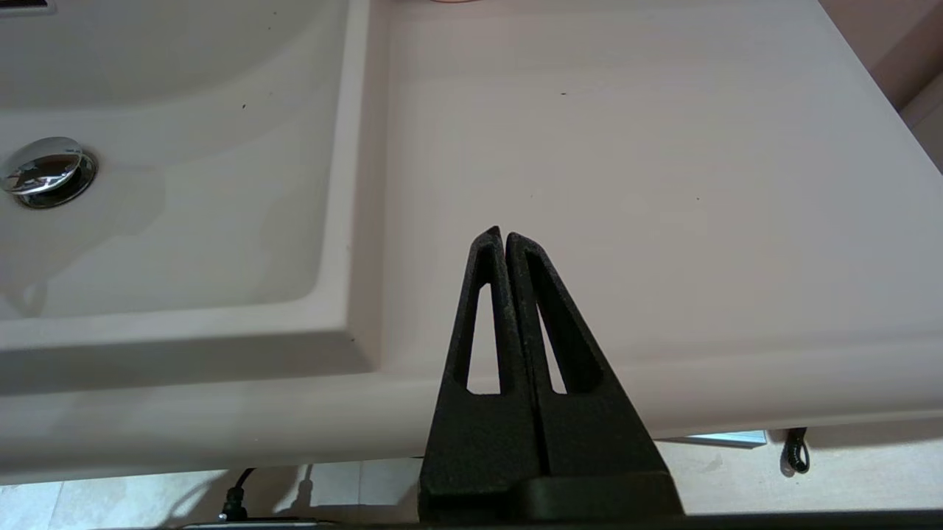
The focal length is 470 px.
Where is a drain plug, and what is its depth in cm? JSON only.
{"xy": [47, 171], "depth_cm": 38.3}
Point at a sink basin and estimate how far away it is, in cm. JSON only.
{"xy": [194, 277], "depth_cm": 32.2}
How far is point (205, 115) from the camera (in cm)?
41.2
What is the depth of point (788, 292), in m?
0.264
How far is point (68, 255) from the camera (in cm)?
35.0
